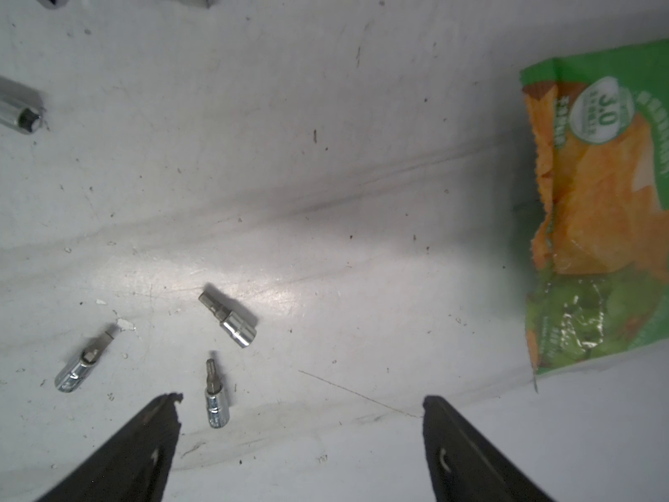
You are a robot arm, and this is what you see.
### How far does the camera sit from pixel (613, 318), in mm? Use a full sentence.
The distance between the lens and pixel (613, 318) is 131 mm.

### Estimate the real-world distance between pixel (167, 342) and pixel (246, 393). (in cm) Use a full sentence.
A string stretched from pixel (167, 342) to pixel (246, 393) would measure 5.3 cm.

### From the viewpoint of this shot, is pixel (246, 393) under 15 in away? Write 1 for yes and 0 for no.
1

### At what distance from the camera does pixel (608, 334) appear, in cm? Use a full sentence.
Pixel (608, 334) is at a depth of 13.4 cm.

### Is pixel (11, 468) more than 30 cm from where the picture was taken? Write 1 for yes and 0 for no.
0

